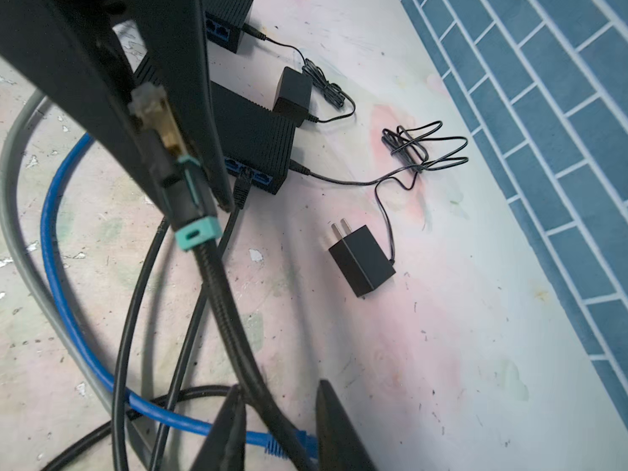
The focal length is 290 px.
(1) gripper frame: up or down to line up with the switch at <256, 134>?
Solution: Up
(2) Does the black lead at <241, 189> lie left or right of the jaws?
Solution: Left
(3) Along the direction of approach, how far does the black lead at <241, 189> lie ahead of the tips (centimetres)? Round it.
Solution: Approximately 17 cm
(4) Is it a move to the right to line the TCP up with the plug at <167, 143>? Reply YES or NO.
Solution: NO
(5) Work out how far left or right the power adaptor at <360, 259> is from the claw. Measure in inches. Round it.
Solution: Right 3 in
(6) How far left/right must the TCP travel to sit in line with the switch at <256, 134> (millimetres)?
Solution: Left 16 mm
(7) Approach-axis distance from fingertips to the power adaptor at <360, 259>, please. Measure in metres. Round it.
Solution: Approximately 0.15 m
